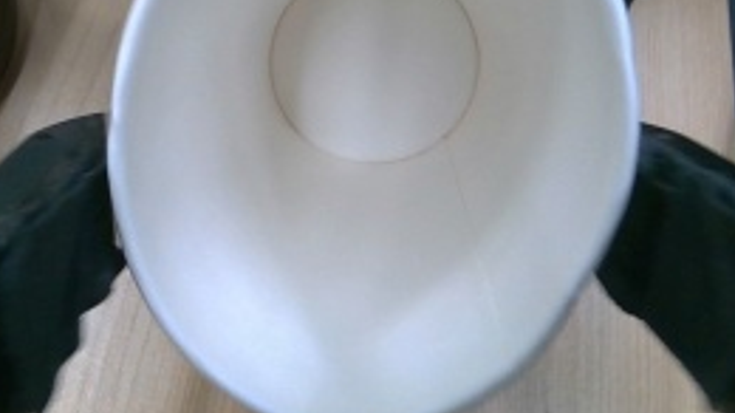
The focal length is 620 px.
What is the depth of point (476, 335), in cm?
8.5
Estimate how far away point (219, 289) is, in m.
0.09
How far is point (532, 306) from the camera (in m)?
0.08
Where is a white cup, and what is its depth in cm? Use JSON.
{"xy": [374, 123], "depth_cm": 12.4}
